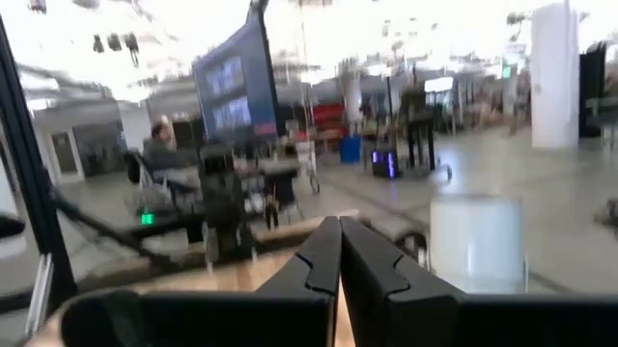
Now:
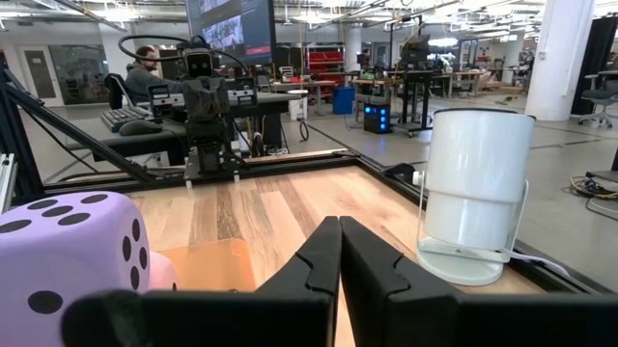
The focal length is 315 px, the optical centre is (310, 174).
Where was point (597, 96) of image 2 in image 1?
[602, 122]
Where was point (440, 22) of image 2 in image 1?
[434, 70]
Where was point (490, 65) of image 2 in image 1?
[489, 99]
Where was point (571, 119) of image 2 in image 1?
[580, 146]
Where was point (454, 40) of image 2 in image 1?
[450, 81]
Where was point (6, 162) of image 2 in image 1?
[45, 264]
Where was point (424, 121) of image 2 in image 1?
[432, 163]
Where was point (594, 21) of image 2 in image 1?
[581, 53]
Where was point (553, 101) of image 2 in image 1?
[558, 130]
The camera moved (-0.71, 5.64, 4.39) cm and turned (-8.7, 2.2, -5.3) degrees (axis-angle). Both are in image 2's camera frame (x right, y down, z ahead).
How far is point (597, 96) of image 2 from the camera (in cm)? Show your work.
Match in image 1: (602, 122)
Lens distortion: small
Without the rotation = (602, 122) rotated by (8.7, -2.2, 5.3) degrees = (594, 101)
Disparity in y = 101 - 96 = 5 px, too small to triangulate
Estimated depth ≈ 460.5 cm
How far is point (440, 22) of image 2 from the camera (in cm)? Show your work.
Match in image 1: (434, 70)
Lens distortion: small
Without the rotation = (434, 70) rotated by (8.7, -2.2, 5.3) degrees = (439, 28)
Disparity in y = 28 - 22 = 6 px, too small to triangulate
Estimated depth ≈ 532.2 cm
